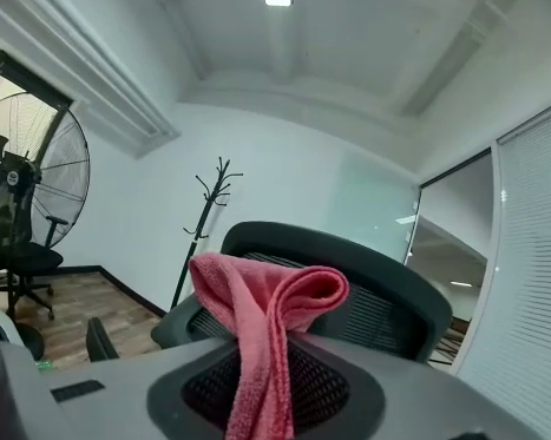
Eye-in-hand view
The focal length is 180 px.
What depth does the camera see point (379, 268) at? Report lengths in centimetres. Approx. 13.3 centimetres.
What depth does the camera see point (182, 277) at? Report lengths in centimetres. Approx. 143.7 centimetres.
What depth does the camera see point (145, 190) at? Report lengths in centimetres. Approx. 185.9 centimetres.
What depth does the camera see the pink terry cloth located at (260, 349) at? Report lengths in centimetres. Approx. 7.1 centimetres.
What depth does the camera see point (295, 359) at? Report lengths in centimetres. Approx. 7.1 centimetres.
What depth does the camera see point (152, 251) at? Report lengths in centimetres. Approx. 169.9 centimetres.
Depth estimate for point (261, 172), please. Report lengths in centimetres. Approx. 176.2 centimetres.
Compute the depth of point (204, 320) in camera coordinates. Report lengths in centimetres. Approx. 18.3 centimetres.
